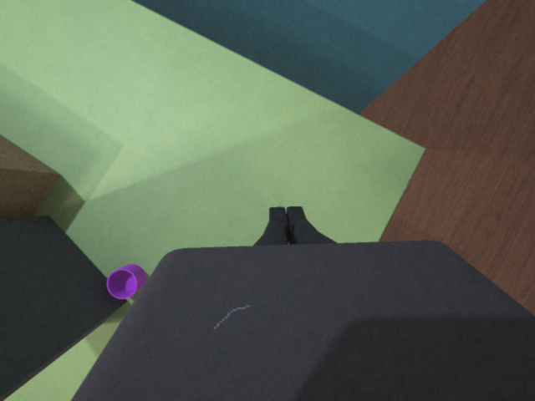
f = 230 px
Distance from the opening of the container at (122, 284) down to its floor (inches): 0.6
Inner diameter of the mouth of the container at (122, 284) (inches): 1.1
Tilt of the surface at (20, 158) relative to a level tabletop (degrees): 90
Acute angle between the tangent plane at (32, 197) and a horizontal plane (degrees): 90
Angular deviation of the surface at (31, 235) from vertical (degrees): 0
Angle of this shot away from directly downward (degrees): 1
